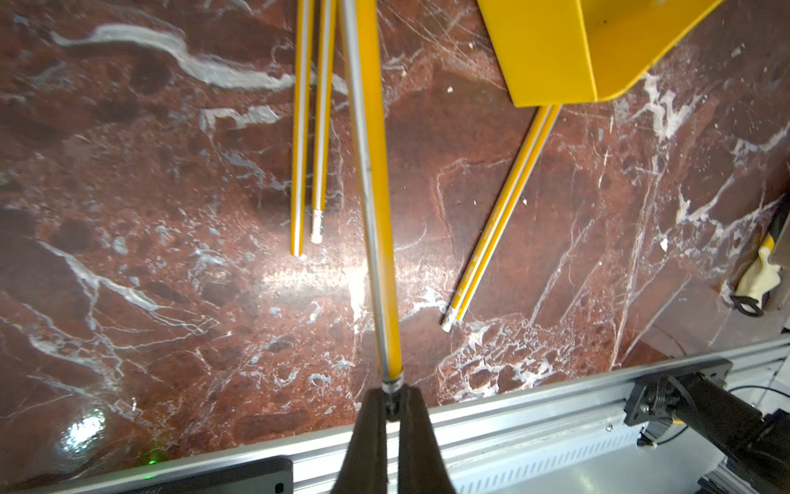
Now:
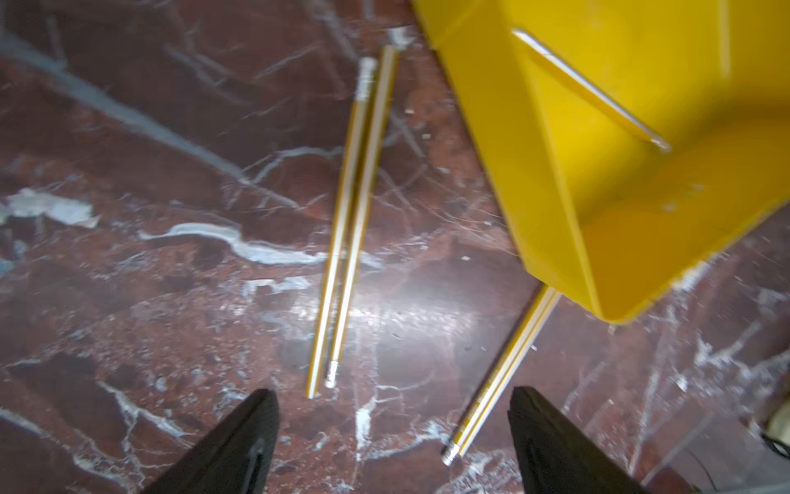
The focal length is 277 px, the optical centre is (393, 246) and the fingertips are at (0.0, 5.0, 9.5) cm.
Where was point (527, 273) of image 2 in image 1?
[515, 109]
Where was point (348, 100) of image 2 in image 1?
out of view
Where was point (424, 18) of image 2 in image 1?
out of view
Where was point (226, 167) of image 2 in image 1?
out of view
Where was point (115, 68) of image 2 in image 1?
out of view
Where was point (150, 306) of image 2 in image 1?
[87, 142]
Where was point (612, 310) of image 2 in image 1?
[605, 85]
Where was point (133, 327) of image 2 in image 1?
[71, 170]
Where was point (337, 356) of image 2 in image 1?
[320, 210]
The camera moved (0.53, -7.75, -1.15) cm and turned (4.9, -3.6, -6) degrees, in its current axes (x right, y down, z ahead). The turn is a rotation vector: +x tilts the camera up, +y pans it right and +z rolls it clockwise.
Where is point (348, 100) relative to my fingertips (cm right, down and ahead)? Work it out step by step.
In image 1: out of view, so can't triangulate
Depth ≈ 14.4 cm
Right of the camera ≈ -2.3 cm
Down from the camera ≈ -7.1 cm
From the fingertips = (right, down, depth) - fingertips = (-2.3, -7.1, 14.4) - (0.0, 5.0, 9.5) = (-2.3, -12.1, 4.9) cm
Between the fingers? no
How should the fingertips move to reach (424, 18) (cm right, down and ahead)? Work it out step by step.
In image 1: out of view, so can't triangulate
Depth ≈ 13.4 cm
Right of the camera ≈ 1.5 cm
Down from the camera ≈ -10.3 cm
From the fingertips = (right, down, depth) - fingertips = (1.5, -10.3, 13.4) - (0.0, 5.0, 9.5) = (1.5, -15.3, 3.9) cm
Between the fingers? no
